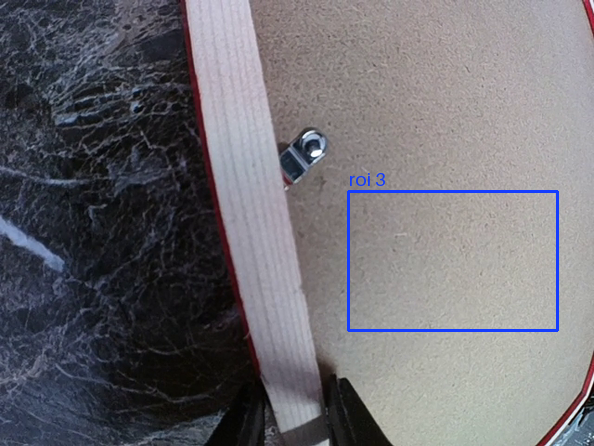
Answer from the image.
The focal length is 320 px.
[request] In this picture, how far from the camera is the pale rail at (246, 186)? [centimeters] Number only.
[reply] 8.0
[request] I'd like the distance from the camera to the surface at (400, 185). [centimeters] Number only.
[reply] 9.7
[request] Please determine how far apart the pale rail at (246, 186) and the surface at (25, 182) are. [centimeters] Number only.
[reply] 6.5
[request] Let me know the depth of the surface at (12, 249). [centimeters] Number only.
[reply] 6.9
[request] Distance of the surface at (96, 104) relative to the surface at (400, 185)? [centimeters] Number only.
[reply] 9.5
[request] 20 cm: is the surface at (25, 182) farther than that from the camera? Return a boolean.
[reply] False
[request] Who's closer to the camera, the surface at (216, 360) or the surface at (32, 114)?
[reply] surface at (32, 114)
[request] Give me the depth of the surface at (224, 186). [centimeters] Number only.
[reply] 7.8
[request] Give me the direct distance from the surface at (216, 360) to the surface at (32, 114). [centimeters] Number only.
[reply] 9.4
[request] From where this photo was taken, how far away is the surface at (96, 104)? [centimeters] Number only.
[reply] 7.3
